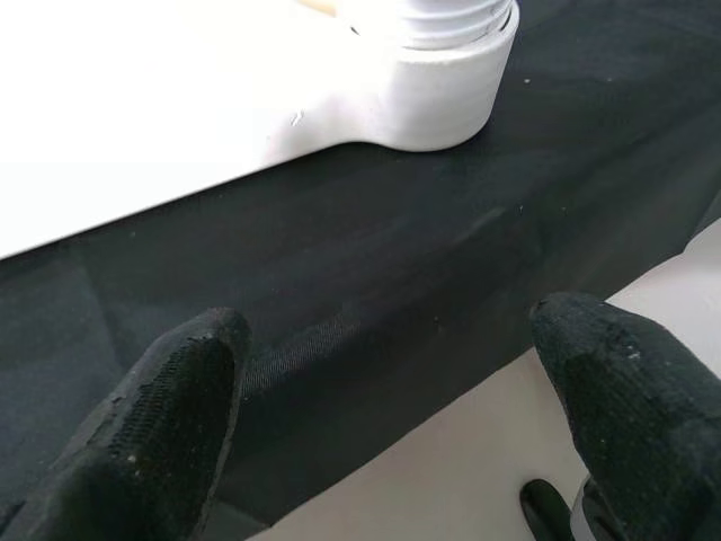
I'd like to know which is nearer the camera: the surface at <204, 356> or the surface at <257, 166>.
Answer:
The surface at <204, 356>
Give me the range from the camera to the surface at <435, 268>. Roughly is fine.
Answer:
18 centimeters
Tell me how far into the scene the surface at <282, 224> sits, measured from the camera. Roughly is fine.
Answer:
19 centimeters
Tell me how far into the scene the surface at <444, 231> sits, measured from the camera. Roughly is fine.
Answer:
19 centimeters
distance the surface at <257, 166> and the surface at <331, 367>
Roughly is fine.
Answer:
10 centimeters
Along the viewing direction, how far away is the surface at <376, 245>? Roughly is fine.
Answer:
18 centimeters
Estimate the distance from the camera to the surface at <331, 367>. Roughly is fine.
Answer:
16 centimeters
